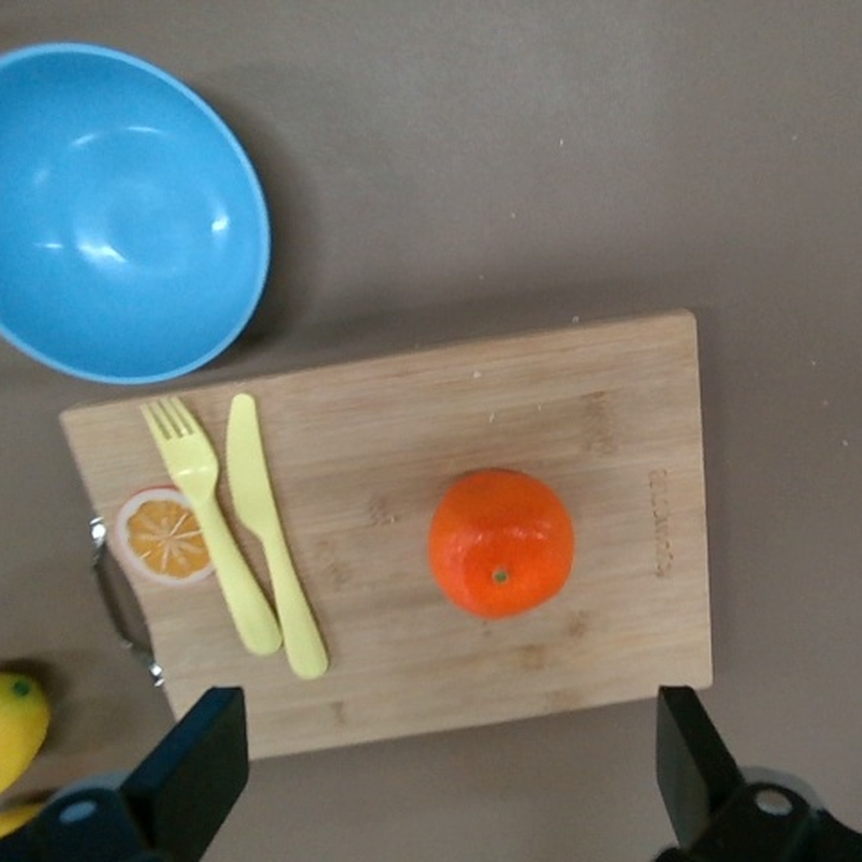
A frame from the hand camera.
**Question:** How much farther forward along the gripper's axis is the orange at (501, 539) than the fingertips? Give it in millimeters. Just the number.
**Answer:** 166

**Question:** What's the lateral misalignment of the orange at (501, 539) relative to the jaws? Give it in millimeters.
**Answer:** right 12

